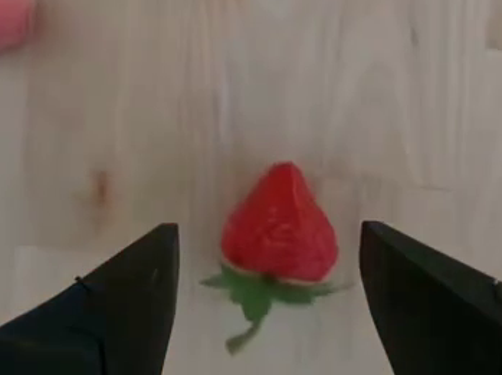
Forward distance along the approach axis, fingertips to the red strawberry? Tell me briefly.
About 0.4 inches.
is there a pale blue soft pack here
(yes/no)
no
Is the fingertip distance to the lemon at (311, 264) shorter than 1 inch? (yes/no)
I don't see a lemon.
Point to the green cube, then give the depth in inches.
I'd need a view that shows the green cube, and this one doesn't.
